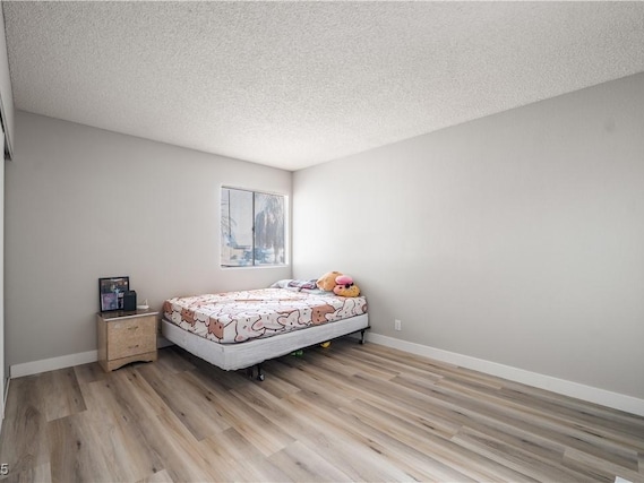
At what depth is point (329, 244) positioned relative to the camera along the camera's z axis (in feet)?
16.3

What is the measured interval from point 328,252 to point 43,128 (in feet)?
12.1

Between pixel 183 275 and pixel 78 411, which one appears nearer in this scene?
pixel 78 411

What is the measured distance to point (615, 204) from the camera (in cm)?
274

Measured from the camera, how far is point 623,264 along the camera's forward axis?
2704 millimetres

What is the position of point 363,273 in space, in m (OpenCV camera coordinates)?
(0.57, 0.44, 4.52)

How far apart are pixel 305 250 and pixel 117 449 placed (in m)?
3.71

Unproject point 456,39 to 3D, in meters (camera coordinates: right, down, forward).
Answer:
(0.87, -1.32, 2.16)

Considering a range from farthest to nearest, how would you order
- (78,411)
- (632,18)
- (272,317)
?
(272,317) > (78,411) > (632,18)

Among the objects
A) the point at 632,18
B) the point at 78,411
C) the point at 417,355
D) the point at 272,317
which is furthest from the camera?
the point at 417,355

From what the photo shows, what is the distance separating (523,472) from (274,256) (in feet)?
14.1

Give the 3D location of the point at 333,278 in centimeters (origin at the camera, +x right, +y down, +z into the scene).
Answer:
(15, 52, 454)

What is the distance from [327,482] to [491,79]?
3073mm

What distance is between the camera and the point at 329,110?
3.17 meters

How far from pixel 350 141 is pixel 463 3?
2.29 meters

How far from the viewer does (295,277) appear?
552cm

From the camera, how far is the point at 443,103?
309 centimetres

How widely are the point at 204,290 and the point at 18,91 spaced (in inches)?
110

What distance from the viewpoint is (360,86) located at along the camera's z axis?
108 inches

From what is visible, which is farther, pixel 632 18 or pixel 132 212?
pixel 132 212

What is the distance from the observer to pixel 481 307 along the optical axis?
11.3 feet

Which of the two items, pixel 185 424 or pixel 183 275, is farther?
pixel 183 275

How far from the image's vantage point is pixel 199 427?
2261mm
